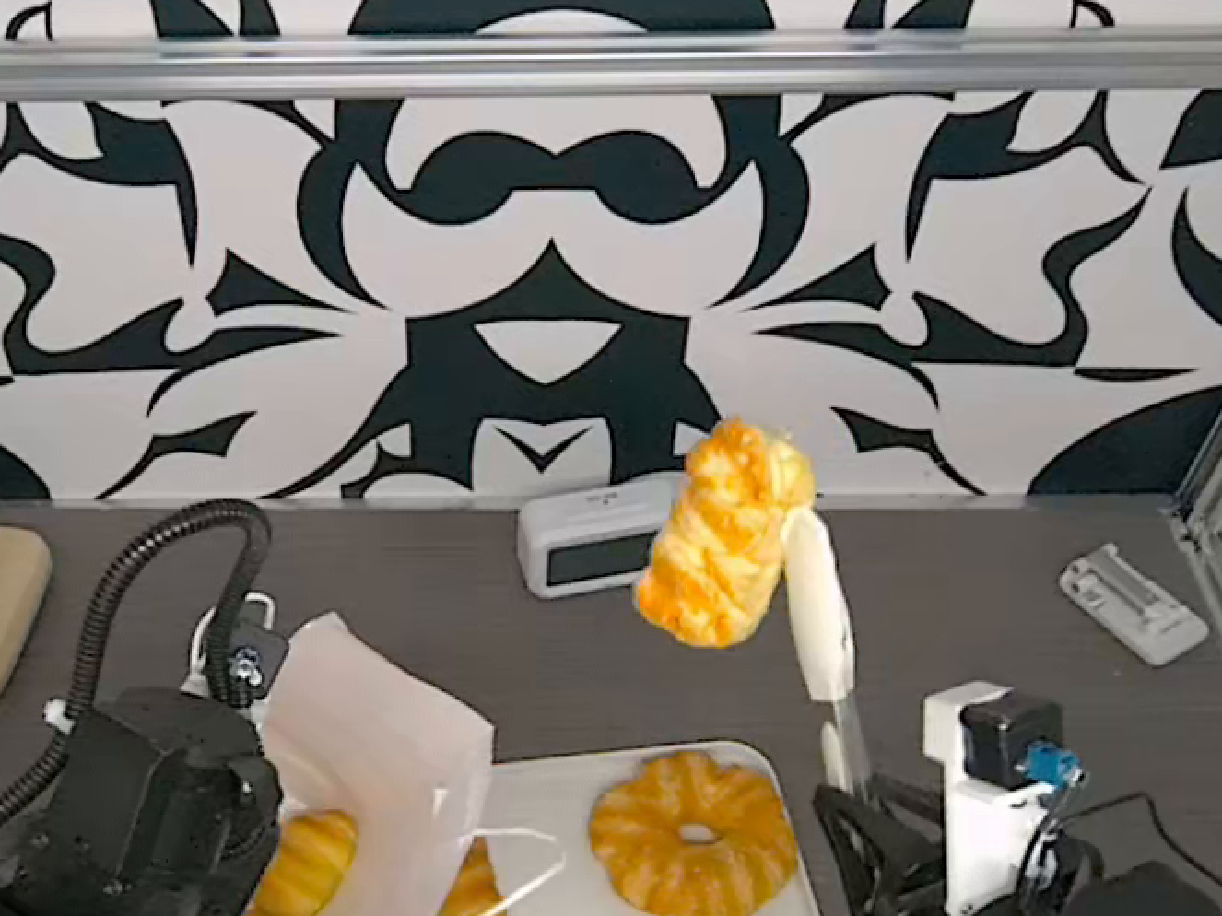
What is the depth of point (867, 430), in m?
1.226
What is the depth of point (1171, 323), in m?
1.137
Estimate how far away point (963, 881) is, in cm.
56.6
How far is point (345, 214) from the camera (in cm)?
106.9
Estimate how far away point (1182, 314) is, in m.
1.131
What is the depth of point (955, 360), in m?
1.157
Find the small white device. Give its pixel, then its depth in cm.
(1106, 585), 116.2 cm
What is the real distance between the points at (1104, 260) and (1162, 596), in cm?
27.7
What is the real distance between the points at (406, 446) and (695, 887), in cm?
48.7
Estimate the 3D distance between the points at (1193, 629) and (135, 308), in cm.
89.1
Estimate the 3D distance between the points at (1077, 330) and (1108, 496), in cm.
19.2
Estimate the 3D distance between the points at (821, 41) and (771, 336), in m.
0.249
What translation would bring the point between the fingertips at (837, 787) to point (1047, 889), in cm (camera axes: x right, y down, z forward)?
7.4, 3.7, -6.5
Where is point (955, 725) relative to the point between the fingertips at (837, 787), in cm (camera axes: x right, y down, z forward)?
1.8, -3.6, -11.4
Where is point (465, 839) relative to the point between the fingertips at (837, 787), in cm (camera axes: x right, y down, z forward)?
-18.0, 3.7, 8.8
